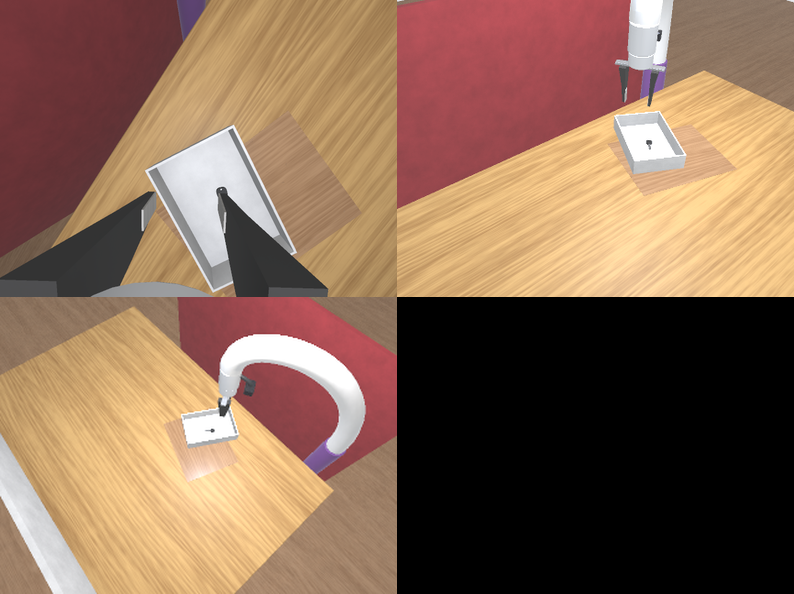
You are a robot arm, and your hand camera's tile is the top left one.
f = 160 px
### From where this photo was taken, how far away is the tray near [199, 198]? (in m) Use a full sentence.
In camera coordinates, the tray near [199, 198] has a depth of 0.276 m.

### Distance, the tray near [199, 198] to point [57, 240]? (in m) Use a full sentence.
A straight line from the tray near [199, 198] to point [57, 240] would be 0.264 m long.

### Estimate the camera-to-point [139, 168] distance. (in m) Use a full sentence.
The depth of point [139, 168] is 0.274 m.

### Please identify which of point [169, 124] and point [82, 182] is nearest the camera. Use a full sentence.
Of point [169, 124] and point [82, 182], the lower depth value goes to point [169, 124].

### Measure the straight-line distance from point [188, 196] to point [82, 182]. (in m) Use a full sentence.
The 3D distance between point [188, 196] and point [82, 182] comes to 0.982 m.

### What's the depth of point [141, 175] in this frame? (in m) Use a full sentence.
From the lens, point [141, 175] is about 0.275 m away.

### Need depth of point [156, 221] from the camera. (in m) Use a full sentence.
From where the picture was taken, point [156, 221] is about 0.283 m away.

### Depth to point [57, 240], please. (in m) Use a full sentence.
Measured from the camera, point [57, 240] is 0.285 m away.

